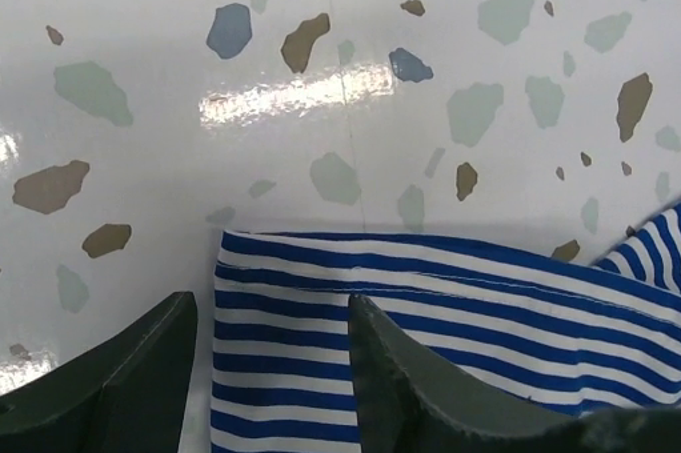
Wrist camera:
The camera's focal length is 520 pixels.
The left-right offset of the striped cloth at (576, 339) with respect to the end effector is 101 mm right.
